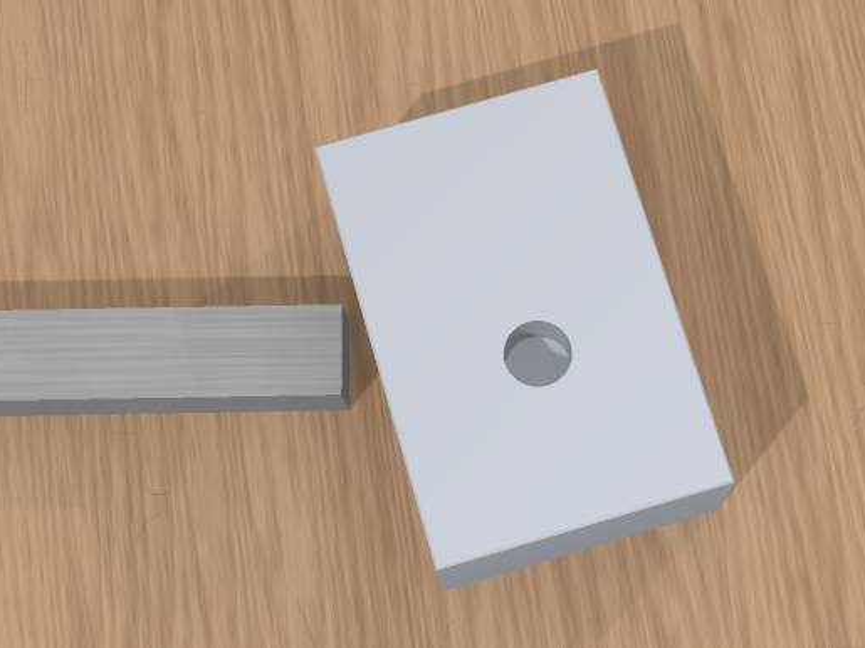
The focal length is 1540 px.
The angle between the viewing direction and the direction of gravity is 18°.
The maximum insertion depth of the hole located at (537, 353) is 1 centimeter.
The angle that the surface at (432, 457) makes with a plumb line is 90°.
